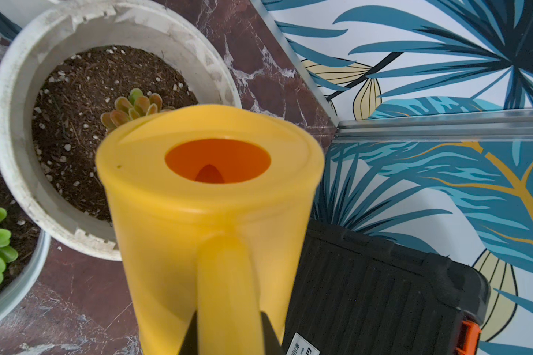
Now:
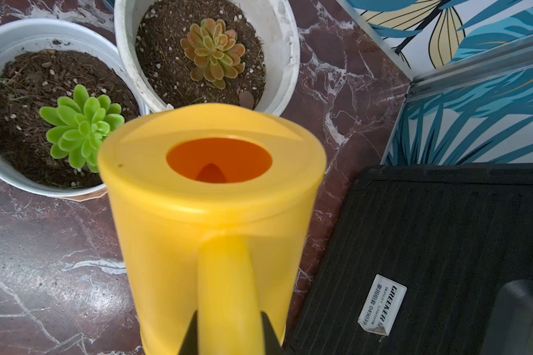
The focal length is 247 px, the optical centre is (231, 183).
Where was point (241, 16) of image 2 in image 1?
[181, 84]
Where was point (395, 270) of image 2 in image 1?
[311, 332]
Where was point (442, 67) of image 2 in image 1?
[361, 120]
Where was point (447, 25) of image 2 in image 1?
[369, 90]
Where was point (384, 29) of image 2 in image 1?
[320, 79]
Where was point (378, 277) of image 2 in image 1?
[296, 336]
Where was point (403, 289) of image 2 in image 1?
[316, 352]
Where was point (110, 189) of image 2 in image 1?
moved
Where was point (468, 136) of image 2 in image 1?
[374, 191]
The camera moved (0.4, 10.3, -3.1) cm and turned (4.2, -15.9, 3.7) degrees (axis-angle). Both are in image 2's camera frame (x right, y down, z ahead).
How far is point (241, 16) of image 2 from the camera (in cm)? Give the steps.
Match in image 1: (181, 84)
Lens distortion: small, but non-square pixels can throw off triangulation
Estimated depth ≈ 26.8 cm
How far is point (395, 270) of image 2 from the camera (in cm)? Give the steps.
Match in image 1: (311, 332)
Lens distortion: small, but non-square pixels can throw off triangulation
Estimated depth ≈ 31.8 cm
